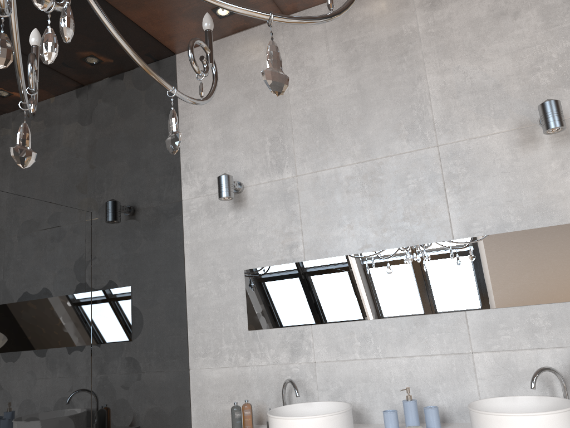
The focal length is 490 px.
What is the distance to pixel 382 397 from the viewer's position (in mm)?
2677

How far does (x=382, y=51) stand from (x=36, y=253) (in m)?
2.23

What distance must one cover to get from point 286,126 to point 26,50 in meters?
1.52

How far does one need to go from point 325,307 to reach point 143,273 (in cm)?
109

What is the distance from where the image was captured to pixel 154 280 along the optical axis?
3.02 metres

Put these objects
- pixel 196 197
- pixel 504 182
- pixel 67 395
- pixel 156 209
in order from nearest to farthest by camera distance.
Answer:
pixel 67 395 < pixel 504 182 < pixel 156 209 < pixel 196 197

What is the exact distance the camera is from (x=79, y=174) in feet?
8.52

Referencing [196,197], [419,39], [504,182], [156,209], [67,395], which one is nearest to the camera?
[67,395]

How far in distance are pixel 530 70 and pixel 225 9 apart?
2.22 m

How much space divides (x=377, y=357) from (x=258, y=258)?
3.08 feet

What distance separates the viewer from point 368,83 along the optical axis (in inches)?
119

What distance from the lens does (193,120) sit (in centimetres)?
351

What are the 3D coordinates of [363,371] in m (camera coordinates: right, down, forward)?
(0.44, 0.87, 2.74)

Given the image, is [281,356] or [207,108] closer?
[281,356]

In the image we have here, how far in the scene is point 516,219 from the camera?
8.40 ft

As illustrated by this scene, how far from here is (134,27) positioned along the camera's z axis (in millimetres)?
3267

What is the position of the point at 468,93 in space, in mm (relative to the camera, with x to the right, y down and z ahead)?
(1029, -673, 2770)

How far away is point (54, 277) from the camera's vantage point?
2.34 meters

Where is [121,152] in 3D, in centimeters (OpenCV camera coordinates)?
(-97, -36, 294)

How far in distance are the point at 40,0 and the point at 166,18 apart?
2686 mm

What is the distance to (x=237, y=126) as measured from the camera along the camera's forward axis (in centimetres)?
336

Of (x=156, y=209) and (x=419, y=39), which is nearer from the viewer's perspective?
(x=419, y=39)

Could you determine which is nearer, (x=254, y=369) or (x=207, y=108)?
(x=254, y=369)
